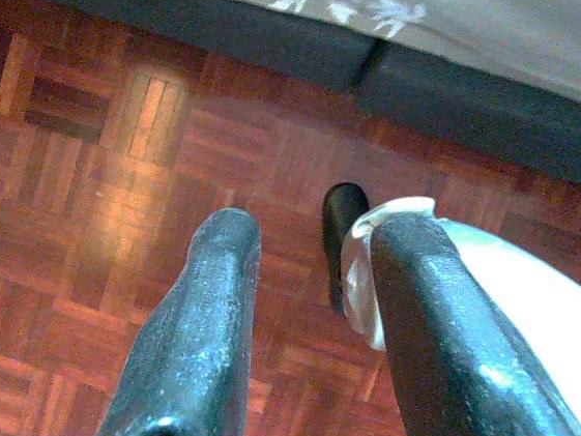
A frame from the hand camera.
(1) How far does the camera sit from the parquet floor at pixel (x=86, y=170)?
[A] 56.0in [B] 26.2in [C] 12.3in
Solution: [B]
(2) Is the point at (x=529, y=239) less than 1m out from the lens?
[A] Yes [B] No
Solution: [A]
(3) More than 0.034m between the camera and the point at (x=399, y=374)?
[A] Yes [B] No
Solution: [A]
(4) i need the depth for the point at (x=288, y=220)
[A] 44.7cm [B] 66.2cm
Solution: [B]
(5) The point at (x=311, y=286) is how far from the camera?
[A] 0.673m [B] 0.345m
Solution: [A]
